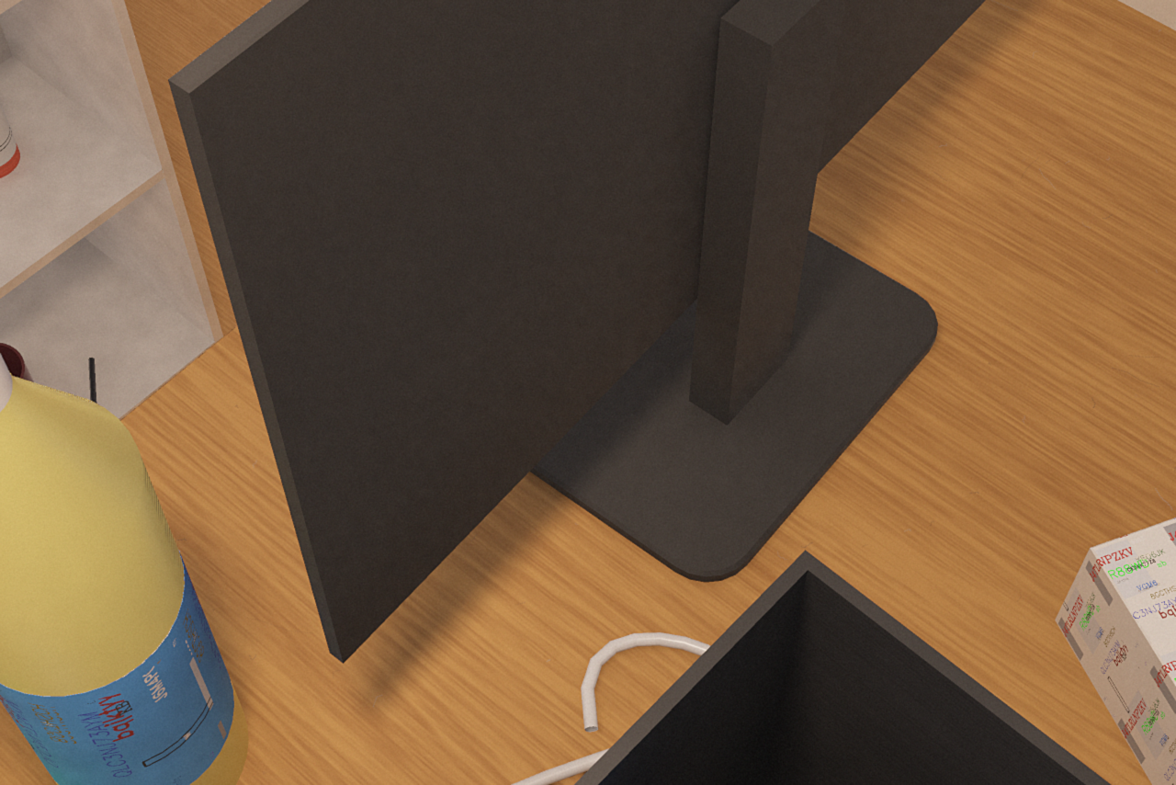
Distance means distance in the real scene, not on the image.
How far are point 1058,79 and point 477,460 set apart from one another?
1.695ft

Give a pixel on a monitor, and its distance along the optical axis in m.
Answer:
[542,259], 0.674 m

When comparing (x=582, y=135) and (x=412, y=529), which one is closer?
(x=582, y=135)

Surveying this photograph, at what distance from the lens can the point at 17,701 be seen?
66.6cm

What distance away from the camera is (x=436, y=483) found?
2.319ft

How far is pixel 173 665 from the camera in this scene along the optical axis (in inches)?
26.93

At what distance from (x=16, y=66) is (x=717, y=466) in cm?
115.7

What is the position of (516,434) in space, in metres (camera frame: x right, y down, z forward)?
(-0.031, 0.018, 0.747)

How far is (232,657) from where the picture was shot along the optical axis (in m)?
0.833

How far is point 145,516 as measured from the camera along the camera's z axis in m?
0.622

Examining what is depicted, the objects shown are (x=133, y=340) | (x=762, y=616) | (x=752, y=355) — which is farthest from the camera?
(x=133, y=340)

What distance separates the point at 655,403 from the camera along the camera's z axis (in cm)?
90.6

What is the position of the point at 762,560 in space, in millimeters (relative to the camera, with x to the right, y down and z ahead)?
(87, 84, 864)

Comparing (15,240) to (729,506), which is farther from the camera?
(15,240)

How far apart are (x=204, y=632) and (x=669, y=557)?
0.244m

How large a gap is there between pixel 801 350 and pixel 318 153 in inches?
18.12

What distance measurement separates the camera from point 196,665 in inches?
27.82

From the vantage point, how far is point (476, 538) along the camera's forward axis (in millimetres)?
871
